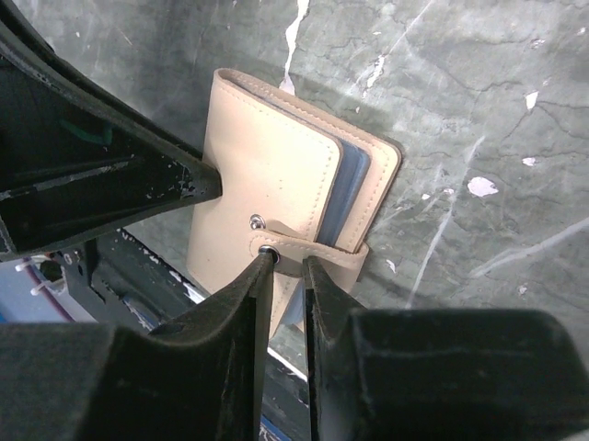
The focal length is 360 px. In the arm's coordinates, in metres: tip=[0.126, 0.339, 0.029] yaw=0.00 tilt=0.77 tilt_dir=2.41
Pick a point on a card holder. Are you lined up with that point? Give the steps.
Card holder: at (277, 151)
Spot straight below the gripper: (293, 258)
Offset right in the image ≈ -0.008 m
Offset up in the image ≈ 0.044 m
Image right, in the arm's axes = (cos(yaw), sin(yaw)) = (cos(0.00), sin(0.00)) = (1.000, 0.000)
Image up, in the arm's axes = (-sin(yaw), cos(yaw)) = (0.000, 1.000)
Move = offset right · image right + offset up · image up = -0.008 · (1.000, 0.000) + 0.044 · (0.000, 1.000) = (-0.008, 0.044) m
Goal = tip + move = (0.126, 0.339) + (-0.008, 0.044) = (0.118, 0.383) m
Length of the move = √((-0.008)² + 0.044²) = 0.045 m
Lined up (within 0.02 m)? 0.045 ≥ 0.02, so no
